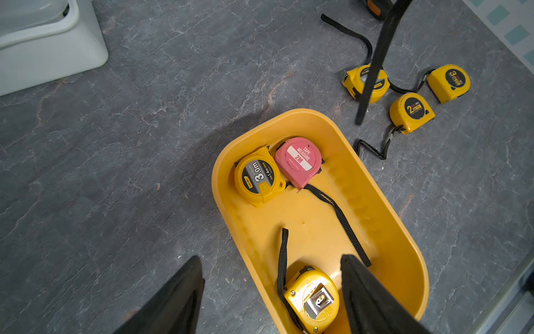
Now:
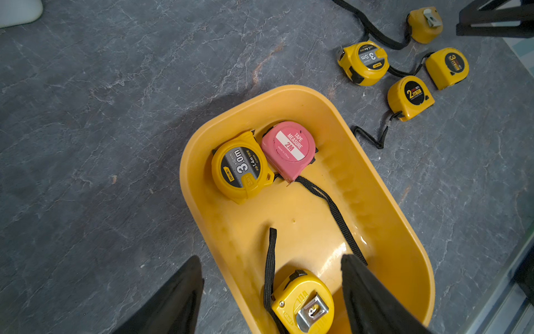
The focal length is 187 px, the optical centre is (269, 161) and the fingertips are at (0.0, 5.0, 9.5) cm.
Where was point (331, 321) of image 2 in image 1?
[336, 310]
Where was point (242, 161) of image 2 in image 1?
[259, 172]
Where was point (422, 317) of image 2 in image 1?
[416, 310]
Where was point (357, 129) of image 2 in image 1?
[361, 142]
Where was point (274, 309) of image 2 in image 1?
[286, 298]
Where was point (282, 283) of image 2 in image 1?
[294, 276]
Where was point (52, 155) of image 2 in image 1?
[114, 167]
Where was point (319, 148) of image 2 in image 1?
[325, 160]
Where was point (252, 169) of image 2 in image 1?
[267, 178]
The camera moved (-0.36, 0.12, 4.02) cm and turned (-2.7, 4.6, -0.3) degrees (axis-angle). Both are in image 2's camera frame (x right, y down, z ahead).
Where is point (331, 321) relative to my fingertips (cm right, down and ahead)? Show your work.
In image 1: (336, 310)
Lens distortion: small
With the camera's turn undone = (336, 310) rotated by (2.7, -4.6, 0.3) degrees = (317, 293)
Shift in y = 293 - 321 = -28 px
Pixels from centre = 293 - 161 = 132 px
Depth = (focal length * move down - pixels from centre * move ahead) / shift = (187 * 0.12 - 132 * 4.02) / (-28) = (22.44 - 530.64) / (-28) = -508.2 / (-28) = 18.1 cm
Right of the camera: about 6.1 cm
Down from the camera: about 14.5 cm
Offset = (right, down, depth) - fingertips = (6.1, 14.5, 18.1) - (0.0, 5.0, 9.5) = (6.1, 9.5, 8.6) cm
Is that point where the fingertips would close? no
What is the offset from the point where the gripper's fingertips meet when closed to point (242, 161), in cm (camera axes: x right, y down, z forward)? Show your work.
In image 1: (259, 172)
Lens distortion: small
With the camera's turn undone = (259, 172) rotated by (2.7, -4.6, 0.3) degrees = (244, 163)
Shift in x = 244 - 242 = 2 px, too small to triangulate
Depth by eye: about 19.4 cm
Right of the camera = (x - centre x) * depth / focal length = (242 - 269) * 19.4 / 187 = -2.8 cm
Down from the camera = (y - centre y) * depth / focal length = (161 - 161) * 19.4 / 187 = 0.0 cm
Offset = (right, down, depth) - fingertips = (-2.8, 0.0, 19.4) - (0.0, 5.0, 9.5) = (-2.8, -5.0, 9.9) cm
Is that point where the fingertips would close? no
